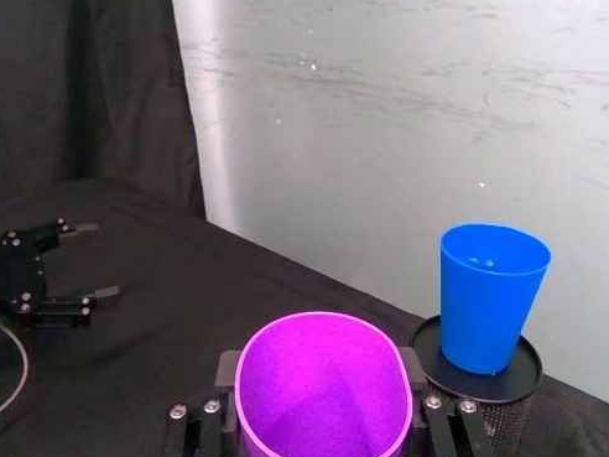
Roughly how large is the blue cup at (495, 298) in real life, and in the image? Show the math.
True size ≈ 9.4 cm
Opposite edges: (495, 226), (495, 373)
Size in the image = 373 − 226 = 147 px
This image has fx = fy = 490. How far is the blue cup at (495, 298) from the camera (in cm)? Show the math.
Distance = focal length × true size ÷ size in the image = 490 × 9.4 ÷ 147 = 31.3 cm
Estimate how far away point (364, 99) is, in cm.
81.1
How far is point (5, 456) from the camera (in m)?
0.366
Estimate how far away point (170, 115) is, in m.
0.979
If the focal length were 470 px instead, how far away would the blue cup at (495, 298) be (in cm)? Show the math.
Distance = focal length × true size ÷ size in the image = 470 × 9.4 ÷ 147 = 30.1 cm
